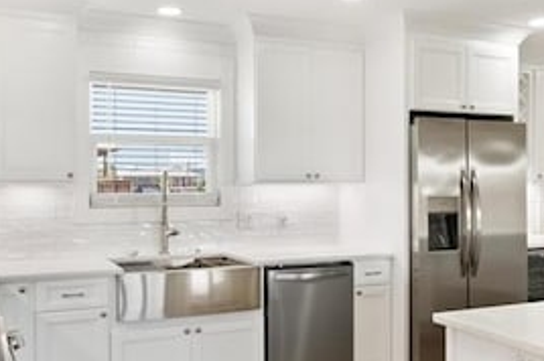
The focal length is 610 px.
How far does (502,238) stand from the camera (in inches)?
163

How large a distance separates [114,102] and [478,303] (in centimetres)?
272

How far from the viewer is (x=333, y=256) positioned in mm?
3803

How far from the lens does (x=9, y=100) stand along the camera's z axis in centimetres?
329

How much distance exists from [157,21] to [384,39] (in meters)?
1.51

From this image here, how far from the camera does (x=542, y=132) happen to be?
4957mm

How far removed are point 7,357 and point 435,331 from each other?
300cm

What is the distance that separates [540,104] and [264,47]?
2.44 m

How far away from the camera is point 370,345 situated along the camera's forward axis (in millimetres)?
3962

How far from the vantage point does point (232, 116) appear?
425 cm

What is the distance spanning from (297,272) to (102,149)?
1.49m

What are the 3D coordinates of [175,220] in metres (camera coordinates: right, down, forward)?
(-0.65, 0.26, 4.06)

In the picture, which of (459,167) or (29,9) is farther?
(459,167)

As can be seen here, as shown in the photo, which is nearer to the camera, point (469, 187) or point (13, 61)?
point (13, 61)

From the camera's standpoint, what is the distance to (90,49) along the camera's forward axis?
3819 millimetres

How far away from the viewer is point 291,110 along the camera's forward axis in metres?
4.04

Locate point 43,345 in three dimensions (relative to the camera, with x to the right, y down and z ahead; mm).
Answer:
(-1183, 853, 3110)

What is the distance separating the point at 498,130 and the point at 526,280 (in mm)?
1081

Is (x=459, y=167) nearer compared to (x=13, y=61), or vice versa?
(x=13, y=61)

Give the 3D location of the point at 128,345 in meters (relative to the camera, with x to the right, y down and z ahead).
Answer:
(-0.79, 0.90, 3.31)

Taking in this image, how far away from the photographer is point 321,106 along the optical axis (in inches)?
163
